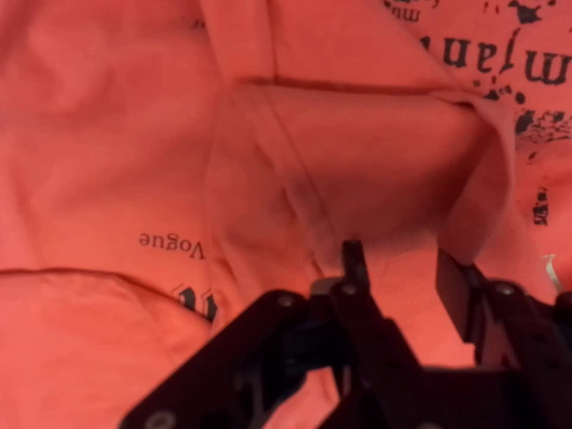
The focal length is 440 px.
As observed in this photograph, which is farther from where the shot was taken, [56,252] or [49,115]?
[56,252]

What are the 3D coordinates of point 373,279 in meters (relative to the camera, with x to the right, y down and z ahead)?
(0.040, 0.029, 0.194)

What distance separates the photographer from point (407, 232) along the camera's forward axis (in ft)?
0.558

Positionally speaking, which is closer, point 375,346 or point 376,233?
point 375,346

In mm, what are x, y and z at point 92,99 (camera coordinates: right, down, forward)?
(-75, -44, 175)

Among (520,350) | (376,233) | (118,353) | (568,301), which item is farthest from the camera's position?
(118,353)

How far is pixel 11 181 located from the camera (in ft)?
0.658

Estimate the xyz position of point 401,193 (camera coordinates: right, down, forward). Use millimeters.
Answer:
(42, -7, 156)

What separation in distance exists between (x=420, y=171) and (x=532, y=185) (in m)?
0.080

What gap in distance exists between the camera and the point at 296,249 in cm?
19.1

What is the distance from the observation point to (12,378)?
231mm

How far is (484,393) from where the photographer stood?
86mm

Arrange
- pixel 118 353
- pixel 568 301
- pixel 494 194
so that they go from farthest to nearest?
pixel 118 353
pixel 494 194
pixel 568 301

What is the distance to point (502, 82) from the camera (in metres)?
0.158

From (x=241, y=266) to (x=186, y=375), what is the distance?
101 millimetres

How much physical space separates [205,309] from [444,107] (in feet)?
0.487

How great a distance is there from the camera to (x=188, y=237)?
0.211m

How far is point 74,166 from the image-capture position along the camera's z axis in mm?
197

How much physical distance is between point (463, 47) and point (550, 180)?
0.260ft

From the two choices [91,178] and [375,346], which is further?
[91,178]

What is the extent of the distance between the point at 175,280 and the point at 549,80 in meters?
0.183

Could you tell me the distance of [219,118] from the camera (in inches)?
6.51

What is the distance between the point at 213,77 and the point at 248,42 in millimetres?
19
